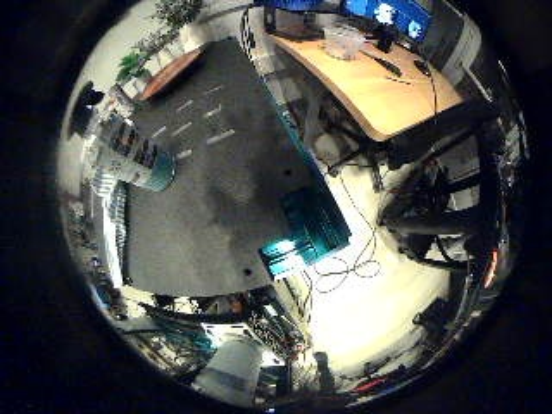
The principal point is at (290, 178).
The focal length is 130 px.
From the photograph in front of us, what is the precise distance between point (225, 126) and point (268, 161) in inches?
4.08

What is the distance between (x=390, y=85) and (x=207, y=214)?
496 mm

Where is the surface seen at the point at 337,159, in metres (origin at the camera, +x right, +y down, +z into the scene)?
(0.365, -0.129, 1.043)

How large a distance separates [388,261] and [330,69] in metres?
1.27

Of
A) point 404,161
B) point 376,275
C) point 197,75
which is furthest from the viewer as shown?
point 376,275

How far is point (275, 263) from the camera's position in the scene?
14.3 cm

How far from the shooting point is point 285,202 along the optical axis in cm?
16.4

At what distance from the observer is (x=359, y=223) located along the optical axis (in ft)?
2.88

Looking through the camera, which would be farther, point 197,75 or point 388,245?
point 388,245

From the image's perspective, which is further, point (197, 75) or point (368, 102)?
point (197, 75)

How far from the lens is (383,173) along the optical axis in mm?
973

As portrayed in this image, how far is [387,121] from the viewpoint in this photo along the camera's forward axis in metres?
0.20

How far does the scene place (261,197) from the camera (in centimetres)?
15.6

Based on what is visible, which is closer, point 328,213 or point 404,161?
point 328,213

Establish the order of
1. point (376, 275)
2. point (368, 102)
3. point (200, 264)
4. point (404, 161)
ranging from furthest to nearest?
point (376, 275) → point (404, 161) → point (368, 102) → point (200, 264)

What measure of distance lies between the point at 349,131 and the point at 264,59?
0.83 meters

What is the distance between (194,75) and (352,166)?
112.6 centimetres

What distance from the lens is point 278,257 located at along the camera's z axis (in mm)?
147

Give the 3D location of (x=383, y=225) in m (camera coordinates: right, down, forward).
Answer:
(0.705, 0.391, 0.841)

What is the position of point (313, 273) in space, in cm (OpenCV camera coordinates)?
(13.9, 69.7, 77.3)

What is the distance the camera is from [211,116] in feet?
0.66

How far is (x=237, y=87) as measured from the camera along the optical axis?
226 millimetres

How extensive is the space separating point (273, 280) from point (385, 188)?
1124mm
